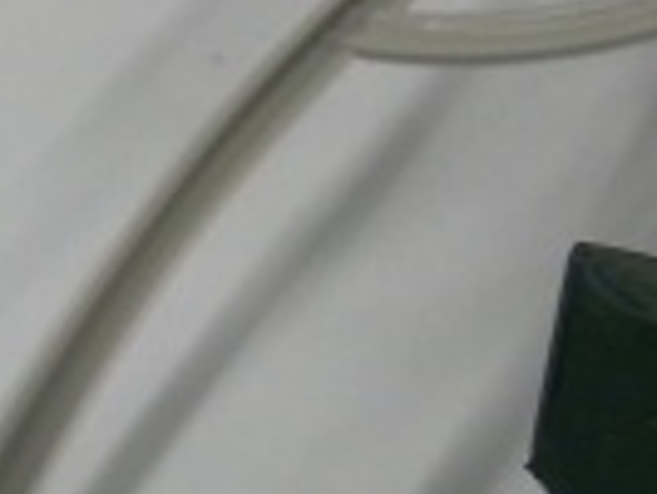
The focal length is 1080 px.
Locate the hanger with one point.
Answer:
(41, 412)

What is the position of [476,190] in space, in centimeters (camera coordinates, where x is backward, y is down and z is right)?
(-25.7, -1.2, 3.2)

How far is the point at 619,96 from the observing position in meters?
0.27

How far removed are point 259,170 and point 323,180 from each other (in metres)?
0.02

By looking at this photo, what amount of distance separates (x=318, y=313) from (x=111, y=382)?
47 millimetres

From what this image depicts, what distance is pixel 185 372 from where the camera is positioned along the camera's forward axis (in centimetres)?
23.0

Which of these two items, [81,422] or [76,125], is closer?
[81,422]

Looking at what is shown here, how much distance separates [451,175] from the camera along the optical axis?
0.26 m

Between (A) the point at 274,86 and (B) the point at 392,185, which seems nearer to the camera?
(B) the point at 392,185

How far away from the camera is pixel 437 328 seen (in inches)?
9.05

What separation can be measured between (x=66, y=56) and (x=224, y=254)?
0.11m

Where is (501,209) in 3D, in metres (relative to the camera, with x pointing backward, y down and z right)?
(-0.251, -0.007, 0.036)

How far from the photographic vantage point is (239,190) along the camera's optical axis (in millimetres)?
268

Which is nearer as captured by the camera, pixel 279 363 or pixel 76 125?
pixel 279 363

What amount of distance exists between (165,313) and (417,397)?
0.06m

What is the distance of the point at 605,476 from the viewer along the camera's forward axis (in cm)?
10.2

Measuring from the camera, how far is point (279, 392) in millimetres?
223

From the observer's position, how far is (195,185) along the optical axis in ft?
0.89
